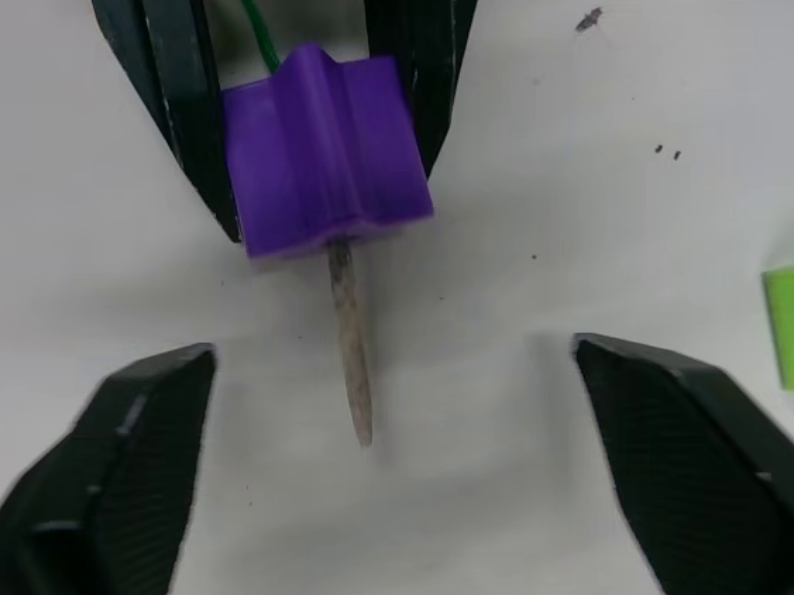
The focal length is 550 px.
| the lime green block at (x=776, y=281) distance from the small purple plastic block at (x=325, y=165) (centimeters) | 11 |
